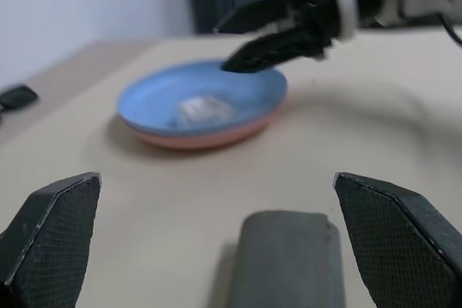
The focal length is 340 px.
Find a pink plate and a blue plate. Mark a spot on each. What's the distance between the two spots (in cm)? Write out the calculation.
Pink plate: at (233, 135), depth ≈ 33.9 cm
Blue plate: at (149, 104), depth ≈ 43.5 cm
Offset in the image plane ≈ 10.4 cm
Depth offset = 43.5 − 33.9 = 9.6 cm
Total distance = √(offset in the image plane² + depth offset²) = √(10.4² + 9.6²) = 14.2 cm
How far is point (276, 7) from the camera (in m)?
0.328
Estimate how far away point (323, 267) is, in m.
0.191
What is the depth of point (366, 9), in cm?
29.4
